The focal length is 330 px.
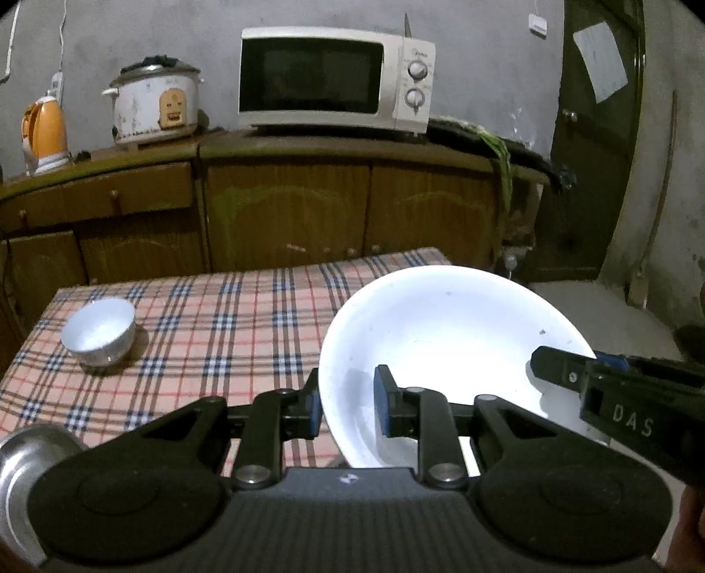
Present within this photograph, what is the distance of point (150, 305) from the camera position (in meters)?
0.52

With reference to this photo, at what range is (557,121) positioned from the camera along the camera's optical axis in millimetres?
1167

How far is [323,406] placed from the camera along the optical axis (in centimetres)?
11.9

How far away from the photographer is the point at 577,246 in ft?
5.37

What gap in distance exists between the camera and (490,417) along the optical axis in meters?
0.08

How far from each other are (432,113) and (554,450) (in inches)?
50.94

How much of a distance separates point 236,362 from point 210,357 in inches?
1.66

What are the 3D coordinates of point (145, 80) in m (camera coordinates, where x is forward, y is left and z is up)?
(0.582, 0.536, 0.573)

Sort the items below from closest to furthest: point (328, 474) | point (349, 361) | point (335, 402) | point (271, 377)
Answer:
1. point (328, 474)
2. point (335, 402)
3. point (349, 361)
4. point (271, 377)

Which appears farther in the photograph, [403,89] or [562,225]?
[562,225]

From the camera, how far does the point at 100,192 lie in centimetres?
57.3

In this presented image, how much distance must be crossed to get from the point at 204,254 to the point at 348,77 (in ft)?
1.80

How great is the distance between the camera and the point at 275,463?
6.5 cm

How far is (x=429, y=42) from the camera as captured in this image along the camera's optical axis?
0.60 meters

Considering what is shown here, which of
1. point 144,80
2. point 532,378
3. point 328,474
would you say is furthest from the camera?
point 144,80

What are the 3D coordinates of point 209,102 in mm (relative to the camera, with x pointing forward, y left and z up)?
(931, 507, 701)

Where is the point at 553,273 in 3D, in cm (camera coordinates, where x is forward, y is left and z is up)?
(170.0, -120.7, 16.6)

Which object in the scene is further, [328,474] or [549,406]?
[549,406]

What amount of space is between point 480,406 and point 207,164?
723 millimetres

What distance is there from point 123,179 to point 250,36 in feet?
1.43

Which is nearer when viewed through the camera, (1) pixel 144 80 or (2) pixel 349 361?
(2) pixel 349 361

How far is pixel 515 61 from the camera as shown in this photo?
0.98 metres

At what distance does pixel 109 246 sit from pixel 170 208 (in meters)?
0.22
